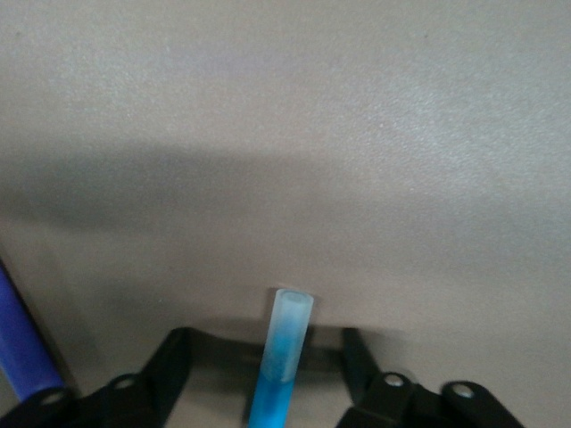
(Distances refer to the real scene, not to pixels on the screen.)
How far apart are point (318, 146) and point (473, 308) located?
9.0 centimetres

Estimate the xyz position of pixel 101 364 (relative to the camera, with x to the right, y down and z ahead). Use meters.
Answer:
(-0.081, 0.064, 0.148)

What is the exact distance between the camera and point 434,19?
0.122 metres

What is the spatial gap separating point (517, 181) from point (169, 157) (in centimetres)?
13.3

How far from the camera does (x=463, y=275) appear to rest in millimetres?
137

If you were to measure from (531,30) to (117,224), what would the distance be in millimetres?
170

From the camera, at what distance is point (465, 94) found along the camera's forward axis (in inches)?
4.94

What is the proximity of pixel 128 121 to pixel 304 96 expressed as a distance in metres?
0.068

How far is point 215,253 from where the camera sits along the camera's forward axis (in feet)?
0.454

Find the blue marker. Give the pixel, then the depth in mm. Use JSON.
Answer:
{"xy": [281, 358], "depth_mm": 132}

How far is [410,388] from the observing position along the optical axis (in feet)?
0.348

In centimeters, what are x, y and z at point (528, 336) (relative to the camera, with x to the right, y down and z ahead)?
(9.9, 5.0, 14.0)

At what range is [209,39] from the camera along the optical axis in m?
0.125

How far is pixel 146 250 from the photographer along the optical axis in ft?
0.456

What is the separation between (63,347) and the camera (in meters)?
0.147
